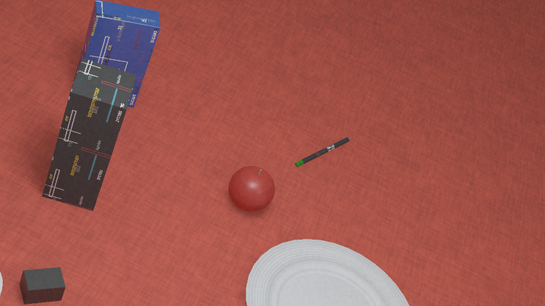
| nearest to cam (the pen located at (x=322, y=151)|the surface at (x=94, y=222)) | the surface at (x=94, y=222) |
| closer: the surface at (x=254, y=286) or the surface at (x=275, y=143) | the surface at (x=254, y=286) |
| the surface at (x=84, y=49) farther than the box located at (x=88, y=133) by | 0.20 m |
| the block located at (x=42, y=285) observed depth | 1.14 m |
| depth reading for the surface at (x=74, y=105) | 1.16 m |
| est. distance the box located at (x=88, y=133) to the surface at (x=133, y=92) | 0.26 m |
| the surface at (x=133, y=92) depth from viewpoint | 1.44 m |
